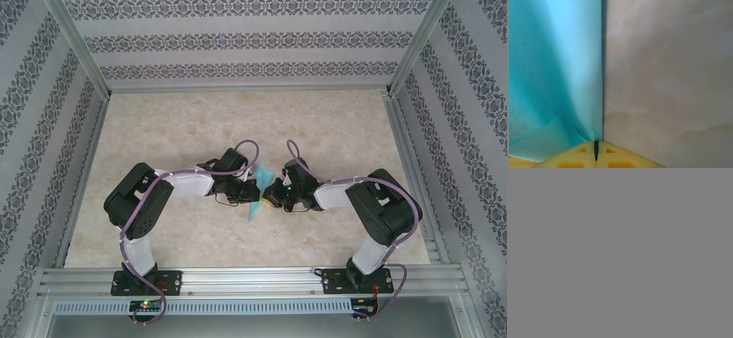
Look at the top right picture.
1. Up or down, in the image from the gripper's camera, to point the fingers at the paper at (534, 64)?
Up.
2. What's the forward offset of the paper at (534, 64) from the fingertips along the tool axis?
~0.7 centimeters.
3. Should the TCP slide left or right to align with the paper at (534, 64)?
Left.
